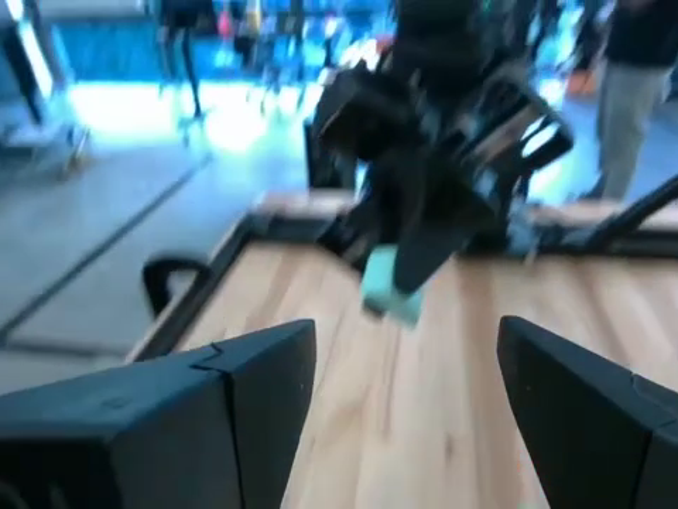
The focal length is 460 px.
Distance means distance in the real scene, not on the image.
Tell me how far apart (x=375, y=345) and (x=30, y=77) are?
4.556 metres

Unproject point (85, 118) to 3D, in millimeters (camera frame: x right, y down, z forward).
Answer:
(-2469, -1331, 4589)

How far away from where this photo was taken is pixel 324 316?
0.552m

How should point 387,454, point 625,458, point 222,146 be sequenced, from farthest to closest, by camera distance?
point 222,146 → point 387,454 → point 625,458

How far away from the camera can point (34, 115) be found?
4013mm

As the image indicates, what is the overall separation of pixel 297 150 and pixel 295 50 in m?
1.220

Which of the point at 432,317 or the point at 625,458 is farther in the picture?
the point at 432,317

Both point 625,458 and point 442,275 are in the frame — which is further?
point 442,275

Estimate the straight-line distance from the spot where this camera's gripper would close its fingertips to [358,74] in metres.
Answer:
0.197

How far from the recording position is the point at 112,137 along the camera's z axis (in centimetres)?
413.4

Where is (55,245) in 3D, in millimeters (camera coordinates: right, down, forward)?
(-1511, -49, 2515)

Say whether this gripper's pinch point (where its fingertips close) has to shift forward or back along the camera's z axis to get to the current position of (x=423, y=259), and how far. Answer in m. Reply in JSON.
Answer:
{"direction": "forward", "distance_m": 0.124}

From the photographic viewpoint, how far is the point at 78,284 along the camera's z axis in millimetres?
2171

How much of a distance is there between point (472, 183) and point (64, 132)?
4333 mm

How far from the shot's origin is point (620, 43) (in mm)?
1739

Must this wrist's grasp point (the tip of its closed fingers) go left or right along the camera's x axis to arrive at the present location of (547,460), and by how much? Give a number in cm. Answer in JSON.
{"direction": "right", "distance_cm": 2.2}

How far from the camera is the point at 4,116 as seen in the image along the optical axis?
386.8 centimetres

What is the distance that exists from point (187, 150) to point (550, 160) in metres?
3.853

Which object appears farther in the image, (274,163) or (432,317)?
(274,163)

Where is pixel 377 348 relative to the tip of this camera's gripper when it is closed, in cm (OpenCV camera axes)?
(2.7, 8.2, 38.9)

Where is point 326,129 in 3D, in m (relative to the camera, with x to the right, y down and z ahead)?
(-0.007, -0.075, 0.277)

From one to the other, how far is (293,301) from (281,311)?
0.023 m

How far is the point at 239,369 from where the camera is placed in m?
0.070

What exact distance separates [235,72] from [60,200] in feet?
7.011

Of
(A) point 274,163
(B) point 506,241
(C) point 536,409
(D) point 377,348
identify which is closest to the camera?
(C) point 536,409

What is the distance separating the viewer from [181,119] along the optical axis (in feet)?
14.550

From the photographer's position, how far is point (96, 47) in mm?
4594
